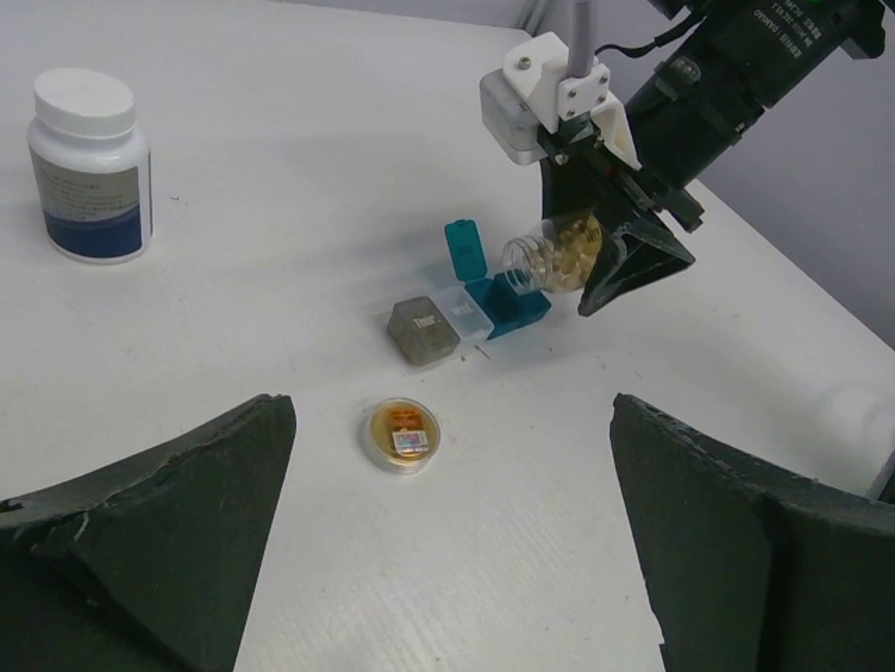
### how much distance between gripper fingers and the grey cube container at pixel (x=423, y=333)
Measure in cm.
17.1

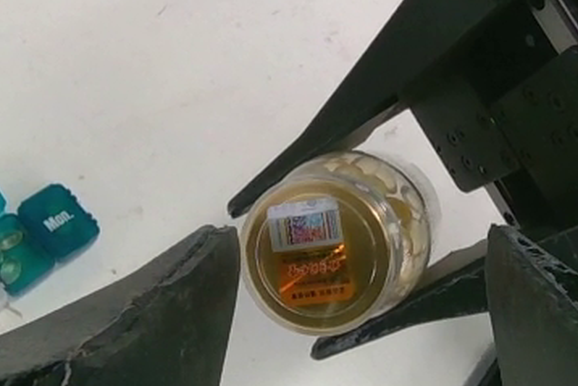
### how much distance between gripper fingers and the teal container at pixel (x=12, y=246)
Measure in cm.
26.5

